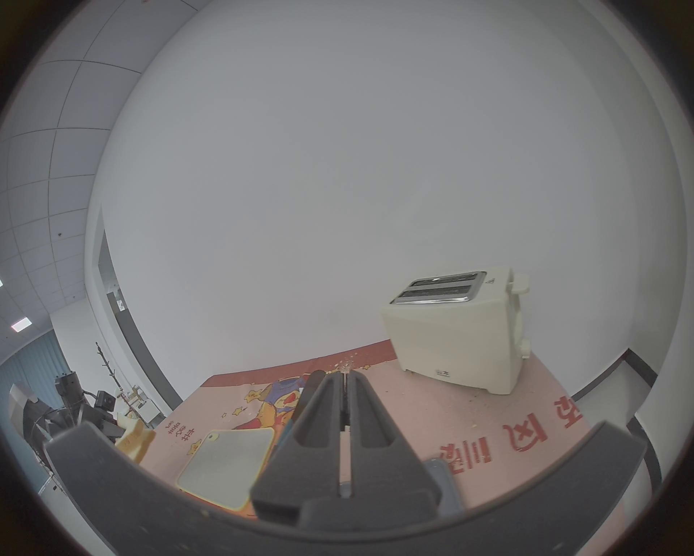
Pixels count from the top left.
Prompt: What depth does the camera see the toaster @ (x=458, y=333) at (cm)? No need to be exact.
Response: Its depth is about 23 cm.

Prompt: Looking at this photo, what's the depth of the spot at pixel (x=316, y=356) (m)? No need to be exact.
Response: Looks like 0.58 m.

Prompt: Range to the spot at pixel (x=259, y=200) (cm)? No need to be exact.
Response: 48 cm from the camera.

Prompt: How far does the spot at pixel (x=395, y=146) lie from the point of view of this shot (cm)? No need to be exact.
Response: Roughly 38 cm from the viewpoint.

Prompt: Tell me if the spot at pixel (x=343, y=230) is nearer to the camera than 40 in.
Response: Yep

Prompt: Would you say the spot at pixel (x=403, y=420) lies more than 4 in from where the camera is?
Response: Yep

